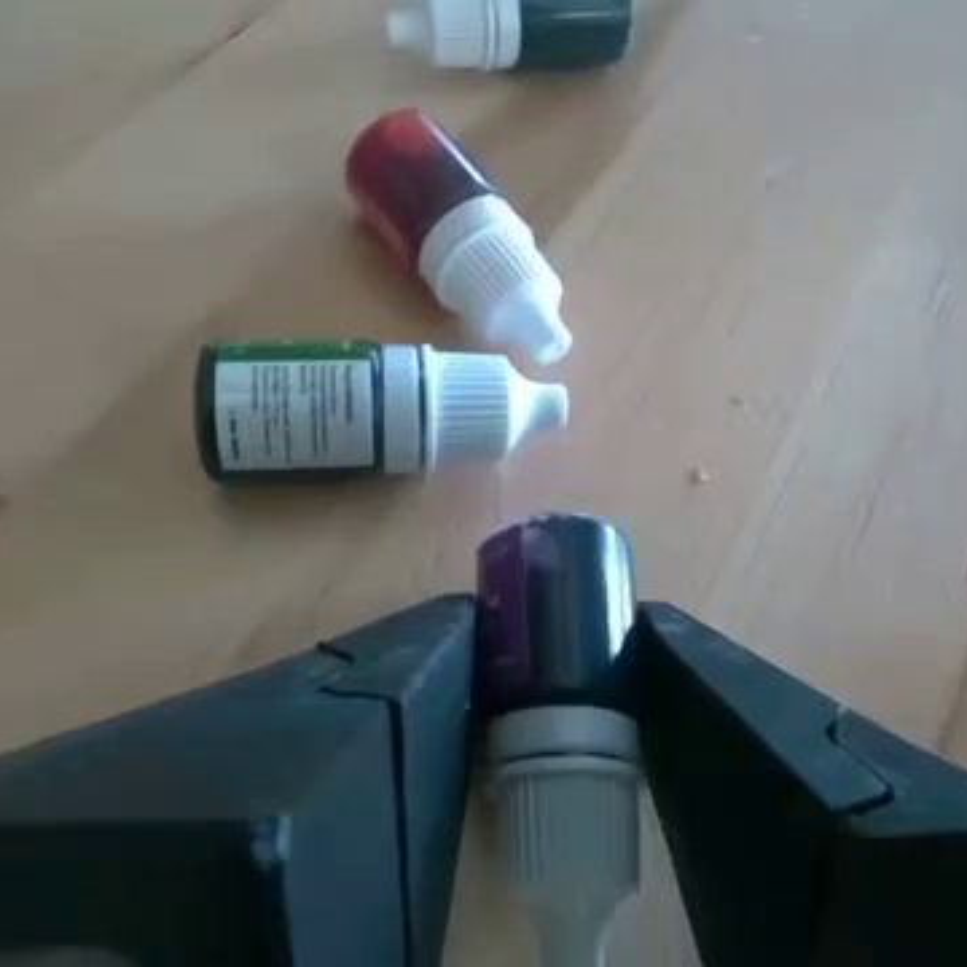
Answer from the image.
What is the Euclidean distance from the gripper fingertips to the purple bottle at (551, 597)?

I estimate 14 millimetres.

